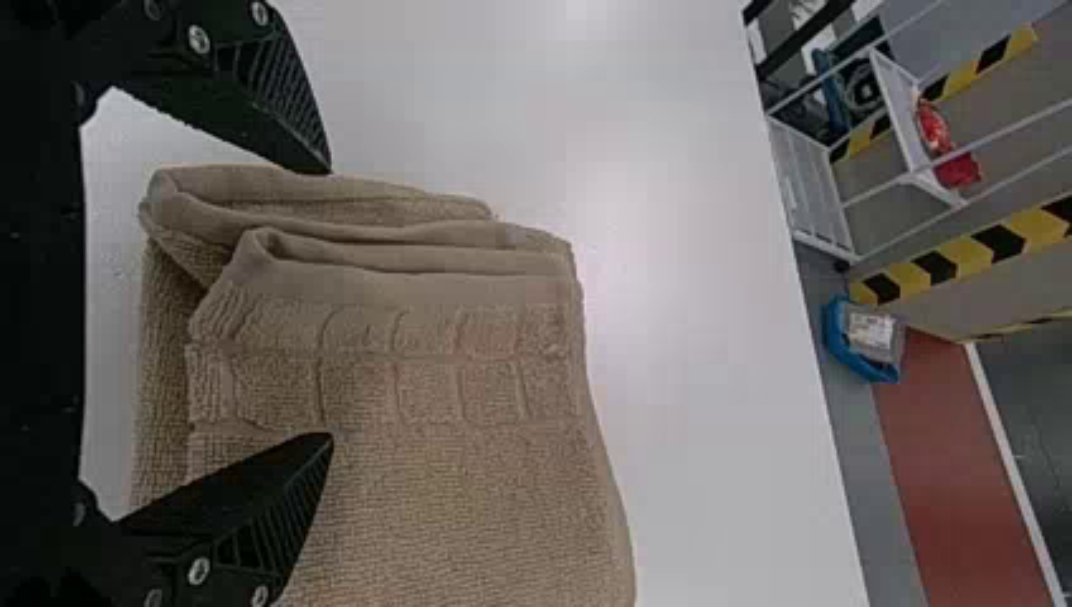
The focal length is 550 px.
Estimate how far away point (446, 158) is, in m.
0.330
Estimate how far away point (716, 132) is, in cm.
50.0
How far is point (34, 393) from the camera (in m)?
0.090
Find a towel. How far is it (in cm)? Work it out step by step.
Location: (469, 466)
Endpoints: (142, 385), (587, 385)
Span in the image = 587 - 142 = 445 px
Physical span ≈ 19.8 cm
Depth = focal length × physical span / span in the image = 550 × 19.8 / 445 = 24.5 cm
